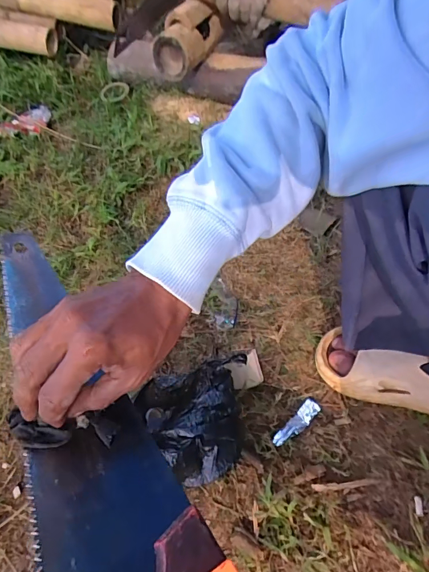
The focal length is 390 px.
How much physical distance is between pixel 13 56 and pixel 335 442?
1.177 meters

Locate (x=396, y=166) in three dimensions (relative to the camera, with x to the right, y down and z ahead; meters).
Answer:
(0.117, -0.075, 0.266)

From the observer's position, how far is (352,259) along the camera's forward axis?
1.351 feet

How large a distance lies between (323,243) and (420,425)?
333mm

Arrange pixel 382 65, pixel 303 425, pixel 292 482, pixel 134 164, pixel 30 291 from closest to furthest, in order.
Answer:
pixel 382 65, pixel 30 291, pixel 292 482, pixel 303 425, pixel 134 164

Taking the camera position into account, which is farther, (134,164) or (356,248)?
(134,164)

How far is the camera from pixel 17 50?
1.037 metres

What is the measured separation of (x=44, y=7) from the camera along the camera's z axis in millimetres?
981

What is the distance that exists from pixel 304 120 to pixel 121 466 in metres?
0.288

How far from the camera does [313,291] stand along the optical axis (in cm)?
65.9

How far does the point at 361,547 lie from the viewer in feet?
1.471

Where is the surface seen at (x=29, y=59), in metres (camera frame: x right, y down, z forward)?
(-0.471, -0.568, 1.040)

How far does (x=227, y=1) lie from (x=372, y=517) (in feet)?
3.048

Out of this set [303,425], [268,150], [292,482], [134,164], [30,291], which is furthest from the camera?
[134,164]

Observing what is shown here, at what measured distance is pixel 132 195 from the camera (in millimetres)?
785

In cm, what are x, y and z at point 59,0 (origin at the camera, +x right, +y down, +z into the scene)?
(-36.5, -65.9, 97.1)

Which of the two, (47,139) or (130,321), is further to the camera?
(47,139)

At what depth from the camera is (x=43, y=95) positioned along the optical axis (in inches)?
38.81

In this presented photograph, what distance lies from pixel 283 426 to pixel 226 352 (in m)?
0.138

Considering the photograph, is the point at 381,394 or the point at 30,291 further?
the point at 381,394

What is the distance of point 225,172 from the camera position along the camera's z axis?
11.53 inches

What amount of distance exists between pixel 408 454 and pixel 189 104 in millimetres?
863

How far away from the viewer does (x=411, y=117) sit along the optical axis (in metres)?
0.246
